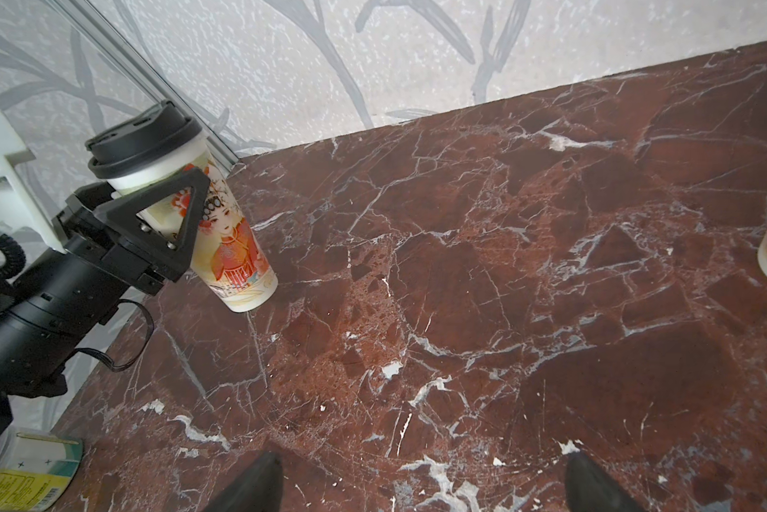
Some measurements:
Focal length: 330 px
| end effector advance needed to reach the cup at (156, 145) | 0.213 meters |
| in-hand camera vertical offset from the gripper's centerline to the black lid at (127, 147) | up 0.060 meters |
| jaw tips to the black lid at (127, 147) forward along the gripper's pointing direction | 0.204 meters |
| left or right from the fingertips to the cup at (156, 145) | left |
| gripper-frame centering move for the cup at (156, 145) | left 0.212 meters, then up 0.060 meters |
